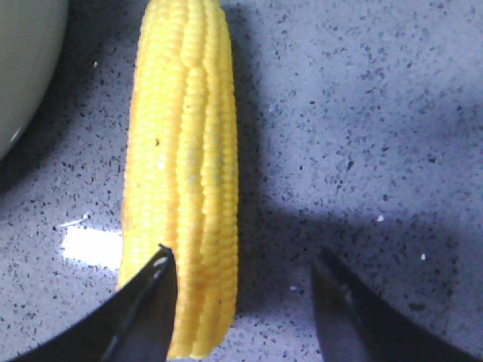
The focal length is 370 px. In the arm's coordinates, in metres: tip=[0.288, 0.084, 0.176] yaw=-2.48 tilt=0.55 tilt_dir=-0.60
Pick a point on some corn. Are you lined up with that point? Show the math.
Corn: at (179, 207)
Going straight down, the gripper lands at: (268, 260)
Gap right in the image ≈ -0.026 m
Gap up in the image ≈ 0.022 m
Image right, in the arm's axes = (cos(yaw), sin(yaw)) = (cos(-2.48), sin(-2.48)) = (-0.789, -0.614)
Image up, in the arm's axes = (-sin(yaw), cos(yaw)) = (0.614, -0.789)
Move = gap right × image right + gap up × image up = -0.026 × (-0.789, -0.614) + 0.022 × (0.614, -0.789) = (0.034, -0.001) m
Goal = tip + move = (0.288, 0.084) + (0.034, -0.001) = (0.322, 0.083) m
Length of the move = √(0.034² + (-0.001)²) = 0.034 m
Lined up (within 0.02 m)? 0.034 ≥ 0.02, so no
